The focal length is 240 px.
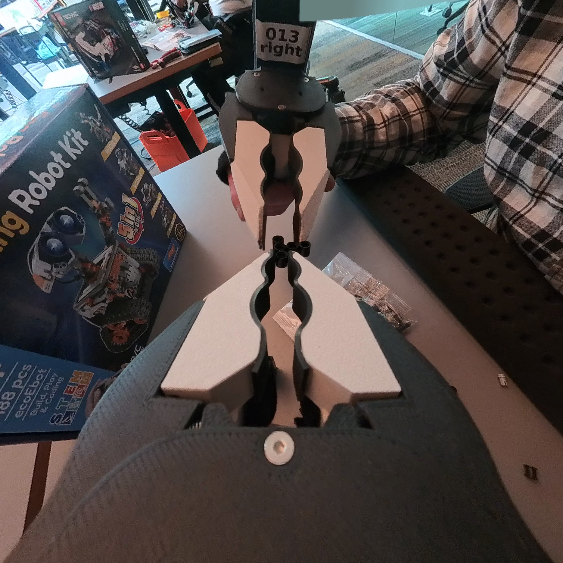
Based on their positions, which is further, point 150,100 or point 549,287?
point 150,100

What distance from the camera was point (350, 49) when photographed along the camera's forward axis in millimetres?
2273

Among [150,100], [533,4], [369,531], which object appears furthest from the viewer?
[150,100]

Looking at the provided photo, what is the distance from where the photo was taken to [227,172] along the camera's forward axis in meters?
0.219

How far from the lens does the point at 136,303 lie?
319 millimetres

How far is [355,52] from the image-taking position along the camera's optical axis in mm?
2214

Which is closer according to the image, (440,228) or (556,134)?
(556,134)

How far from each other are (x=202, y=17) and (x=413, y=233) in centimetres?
217.9

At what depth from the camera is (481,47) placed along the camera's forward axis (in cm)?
24.5

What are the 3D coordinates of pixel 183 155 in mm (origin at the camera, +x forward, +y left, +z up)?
(1757, 718, 923)

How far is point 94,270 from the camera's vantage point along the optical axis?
0.260 meters

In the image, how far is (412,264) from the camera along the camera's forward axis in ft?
0.984

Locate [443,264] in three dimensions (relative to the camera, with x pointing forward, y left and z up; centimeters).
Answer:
(27.7, -18.5, 2.0)

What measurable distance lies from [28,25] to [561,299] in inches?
241.18

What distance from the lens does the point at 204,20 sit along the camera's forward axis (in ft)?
5.078

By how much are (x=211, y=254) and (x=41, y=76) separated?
196.54 inches

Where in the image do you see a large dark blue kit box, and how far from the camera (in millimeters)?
[70, 225], 235 millimeters

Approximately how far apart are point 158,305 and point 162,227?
119 mm

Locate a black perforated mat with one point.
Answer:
(461, 241)
